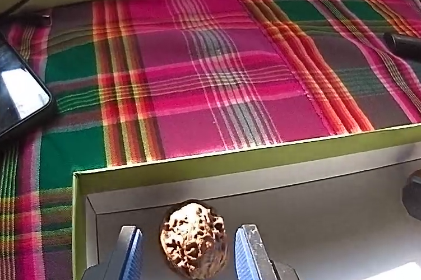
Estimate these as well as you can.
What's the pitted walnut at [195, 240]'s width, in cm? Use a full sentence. The physical width of the pitted walnut at [195, 240] comes out to 2.5 cm.
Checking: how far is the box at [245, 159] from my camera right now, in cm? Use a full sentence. The box at [245, 159] sits 14.4 cm from the camera.
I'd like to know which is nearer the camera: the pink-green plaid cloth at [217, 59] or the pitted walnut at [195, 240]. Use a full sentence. Comparing the pink-green plaid cloth at [217, 59] and the pitted walnut at [195, 240], the smaller distance from the camera belongs to the pitted walnut.
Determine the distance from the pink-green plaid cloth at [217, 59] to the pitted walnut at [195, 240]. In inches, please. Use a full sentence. The direct distance between the pink-green plaid cloth at [217, 59] and the pitted walnut at [195, 240] works out to 5.5 in.
